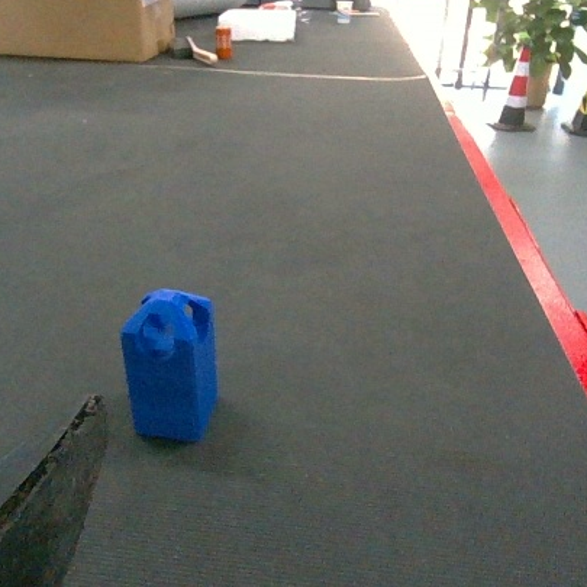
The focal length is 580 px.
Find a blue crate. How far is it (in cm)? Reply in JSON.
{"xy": [168, 336], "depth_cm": 34.1}
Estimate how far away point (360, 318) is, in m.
0.501
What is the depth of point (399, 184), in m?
0.800
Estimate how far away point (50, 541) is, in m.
0.082
